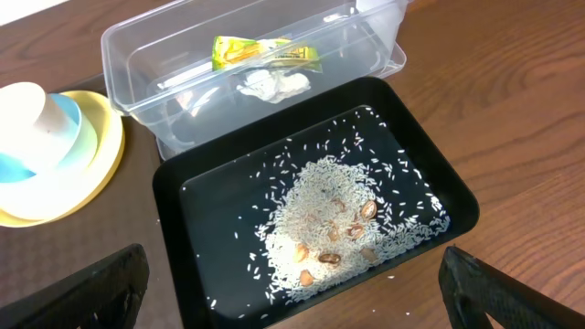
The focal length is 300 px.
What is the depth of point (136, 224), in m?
0.322
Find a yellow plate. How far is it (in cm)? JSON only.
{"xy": [94, 103], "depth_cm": 38.3}
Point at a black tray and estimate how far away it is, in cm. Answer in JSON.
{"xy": [207, 185], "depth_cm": 33.0}
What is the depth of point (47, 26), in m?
0.505
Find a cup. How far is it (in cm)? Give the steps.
Position in the image: (37, 127)
Opposite edges: (38, 86), (38, 173)
Size in pixels = 173 - 86 = 87 px
Physical size ~ 9.4 cm
Distance = focal length * physical size / size in pixels = 300 * 9.4 / 87 = 32.4 cm
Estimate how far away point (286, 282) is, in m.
0.275
